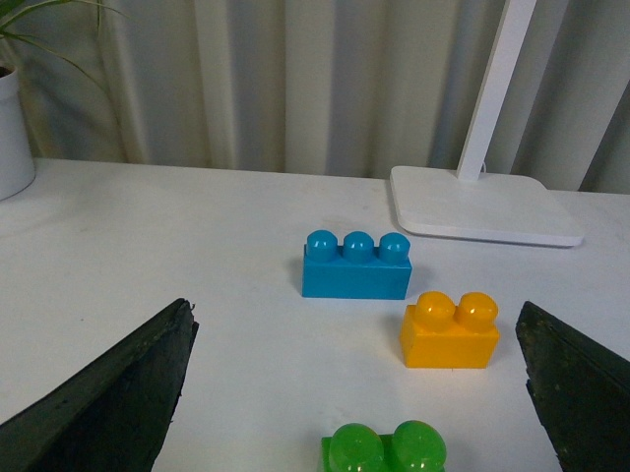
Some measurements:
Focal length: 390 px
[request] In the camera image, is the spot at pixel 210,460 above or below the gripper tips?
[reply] below
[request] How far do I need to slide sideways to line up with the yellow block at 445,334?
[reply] right by 0.084 m
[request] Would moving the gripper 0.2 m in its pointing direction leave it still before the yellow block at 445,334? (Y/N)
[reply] N
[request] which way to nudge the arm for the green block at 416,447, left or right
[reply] right
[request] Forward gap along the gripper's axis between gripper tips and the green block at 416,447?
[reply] 0.038 m
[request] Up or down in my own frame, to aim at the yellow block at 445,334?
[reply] down
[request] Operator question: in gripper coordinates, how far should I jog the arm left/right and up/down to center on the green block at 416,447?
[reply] right by 0.041 m, down by 0.119 m
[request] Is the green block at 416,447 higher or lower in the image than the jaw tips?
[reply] lower
